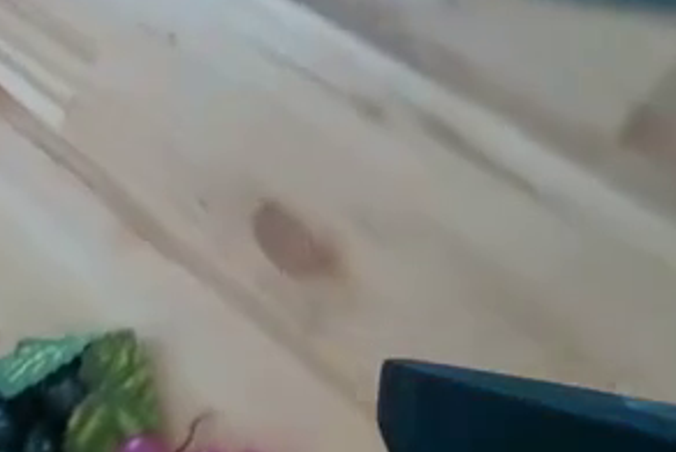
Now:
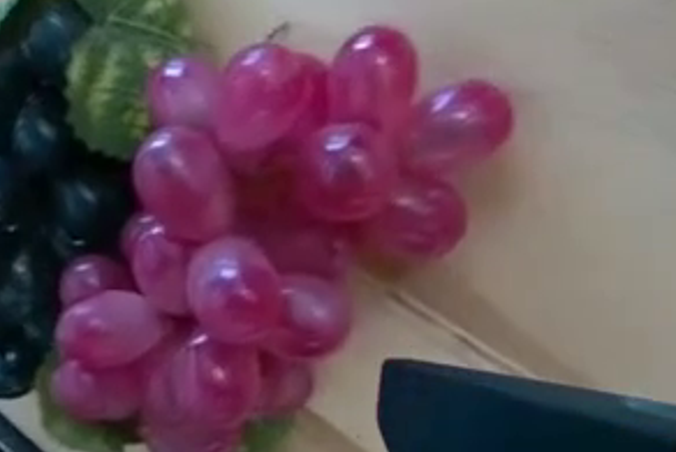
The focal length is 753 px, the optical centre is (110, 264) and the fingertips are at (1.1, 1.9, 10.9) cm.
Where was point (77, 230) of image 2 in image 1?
out of view
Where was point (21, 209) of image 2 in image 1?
out of view
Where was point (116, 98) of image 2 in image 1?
[95, 438]
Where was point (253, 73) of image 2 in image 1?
out of view
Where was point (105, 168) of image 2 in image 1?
out of view
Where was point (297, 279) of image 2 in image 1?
out of view
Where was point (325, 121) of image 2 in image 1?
out of view
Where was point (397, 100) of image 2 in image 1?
out of view
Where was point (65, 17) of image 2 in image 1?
[73, 386]
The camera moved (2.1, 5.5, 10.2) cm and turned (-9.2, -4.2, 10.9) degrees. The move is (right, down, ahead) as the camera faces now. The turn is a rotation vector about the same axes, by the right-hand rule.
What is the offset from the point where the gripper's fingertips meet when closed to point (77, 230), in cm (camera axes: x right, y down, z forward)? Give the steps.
Same point in image 1: out of view, so can't triangulate
Depth by eye ≈ 18.1 cm
Right of the camera = (x - centre x) · depth / focal length = (77 - 110) · 18.1 / 753 = -0.8 cm
Down from the camera = (y - centre y) · depth / focal length = (230 - 264) · 18.1 / 753 = -0.8 cm
From the fingertips = (right, down, depth) - fingertips = (-0.8, -0.8, 18.1) - (1.1, 1.9, 10.9) = (-1.9, -2.7, 7.2) cm
Would closing now pinch that exact spot? no
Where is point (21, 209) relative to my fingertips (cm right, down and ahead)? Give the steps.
Same point in image 1: out of view, so can't triangulate
Depth by eye ≈ 18.4 cm
Right of the camera = (x - centre x) · depth / focal length = (21 - 110) · 18.4 / 753 = -2.2 cm
Down from the camera = (y - centre y) · depth / focal length = (209 - 264) · 18.4 / 753 = -1.3 cm
From the fingertips = (right, down, depth) - fingertips = (-2.2, -1.3, 18.4) - (1.1, 1.9, 10.9) = (-3.3, -3.2, 7.5) cm
Would closing now pinch that exact spot? no
